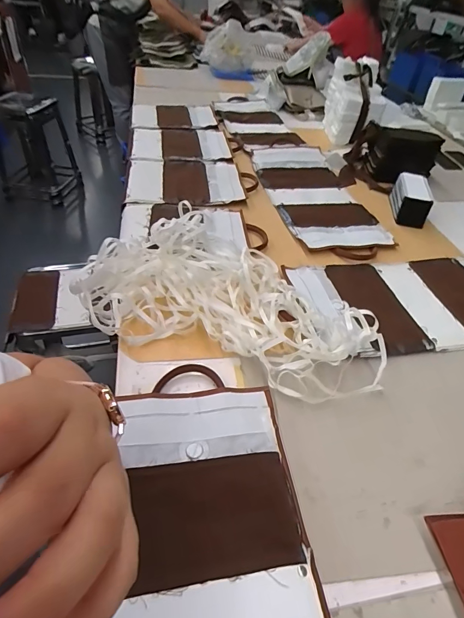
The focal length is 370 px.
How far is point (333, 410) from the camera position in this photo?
1.755 ft

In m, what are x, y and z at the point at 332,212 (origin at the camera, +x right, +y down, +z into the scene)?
(0.265, -0.255, 0.978)

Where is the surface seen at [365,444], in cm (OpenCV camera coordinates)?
(18.2, 18.6, 50.7)

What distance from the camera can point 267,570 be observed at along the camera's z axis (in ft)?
1.273

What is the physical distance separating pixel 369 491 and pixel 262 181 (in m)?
0.834

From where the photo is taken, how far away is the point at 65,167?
7.909 ft

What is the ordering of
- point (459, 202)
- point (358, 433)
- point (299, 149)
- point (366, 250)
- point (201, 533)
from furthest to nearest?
point (299, 149)
point (459, 202)
point (366, 250)
point (358, 433)
point (201, 533)

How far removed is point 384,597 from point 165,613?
225 mm

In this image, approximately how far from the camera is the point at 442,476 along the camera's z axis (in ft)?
1.600

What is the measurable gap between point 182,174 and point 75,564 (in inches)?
42.17

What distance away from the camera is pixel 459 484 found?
1.576 ft

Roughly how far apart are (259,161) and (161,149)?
0.314m

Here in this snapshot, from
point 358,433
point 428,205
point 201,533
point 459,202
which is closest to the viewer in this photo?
point 201,533

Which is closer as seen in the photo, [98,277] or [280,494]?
[280,494]

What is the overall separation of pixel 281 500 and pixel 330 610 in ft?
0.356

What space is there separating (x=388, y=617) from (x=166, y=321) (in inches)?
18.18

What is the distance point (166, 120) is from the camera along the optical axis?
1.366m

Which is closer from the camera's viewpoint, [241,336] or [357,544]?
[357,544]

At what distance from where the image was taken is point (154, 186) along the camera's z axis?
0.991 metres

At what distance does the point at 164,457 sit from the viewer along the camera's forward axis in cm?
45.7

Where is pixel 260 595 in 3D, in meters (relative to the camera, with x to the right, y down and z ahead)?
(0.029, 0.289, 0.374)

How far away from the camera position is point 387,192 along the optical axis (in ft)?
3.613

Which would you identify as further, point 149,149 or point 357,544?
point 149,149
